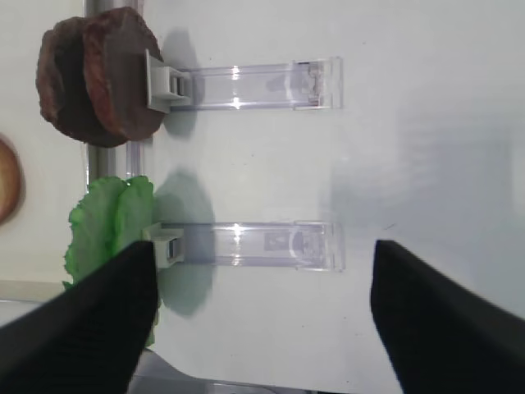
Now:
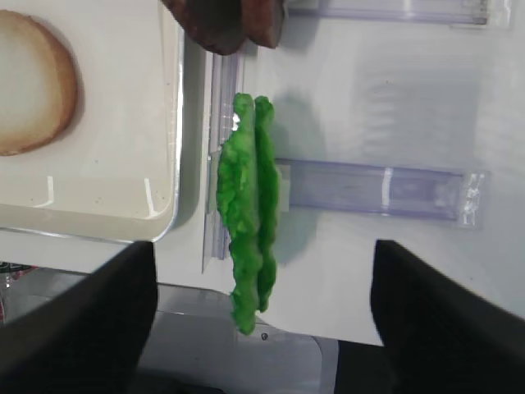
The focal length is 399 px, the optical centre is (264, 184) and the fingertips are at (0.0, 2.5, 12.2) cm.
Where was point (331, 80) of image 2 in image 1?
[211, 157]
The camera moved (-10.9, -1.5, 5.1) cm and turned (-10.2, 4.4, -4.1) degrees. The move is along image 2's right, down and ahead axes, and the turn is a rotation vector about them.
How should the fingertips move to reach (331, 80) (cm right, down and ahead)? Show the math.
Same point in image 1: (211, 157)
Lens distortion: small
Corrected for the turn = (211, 157) rotated by (10.2, -4.4, 4.1) degrees = (182, 78)
Shift in x = 182 - 331 = -149 px
Pixels from centre = 182 - 264 = -82 px
Depth = (focal length * move right - pixels from centre * move ahead) / shift = (399 * (-10.9) - (-82) * 5.1) / (-149) = (-4349.1 - (-418.2)) / (-149) = -3930.9 / (-149) = 26.4 cm
Right of the camera = (x - centre x) * depth / focal length = (331 - 264) * 26.4 / 399 = 4.4 cm
Down from the camera = (y - centre y) * depth / focal length = (80 - 184) * 26.4 / 399 = -6.9 cm
Offset = (right, down, depth) - fingertips = (4.4, -6.9, 26.4) - (0.0, 2.5, 12.2) = (4.4, -9.4, 14.2) cm
Between the fingers? no
